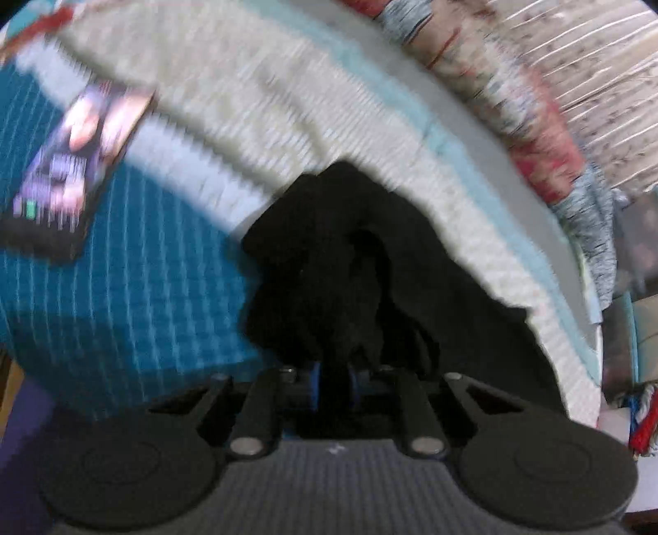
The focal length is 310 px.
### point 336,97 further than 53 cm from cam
no

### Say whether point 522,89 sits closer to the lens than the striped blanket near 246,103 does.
no

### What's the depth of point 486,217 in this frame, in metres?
Point 486,217 sits about 0.438 m away.

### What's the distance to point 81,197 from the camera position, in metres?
Approximately 0.136 m.

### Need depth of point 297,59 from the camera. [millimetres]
Estimated at 289 mm.

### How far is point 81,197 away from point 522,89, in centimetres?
Close to 78.8 cm.

